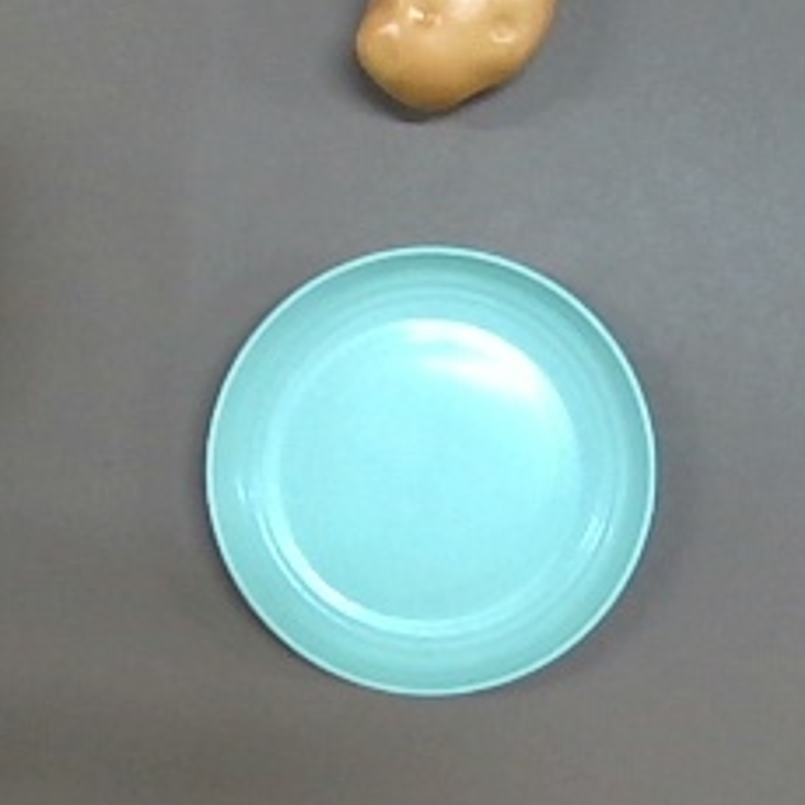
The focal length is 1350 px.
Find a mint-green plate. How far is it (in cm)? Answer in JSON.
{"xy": [432, 435], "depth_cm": 61.0}
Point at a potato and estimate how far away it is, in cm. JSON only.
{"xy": [463, 5], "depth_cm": 54.6}
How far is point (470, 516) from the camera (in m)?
0.614
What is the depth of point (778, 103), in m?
0.599
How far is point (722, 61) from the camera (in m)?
0.597
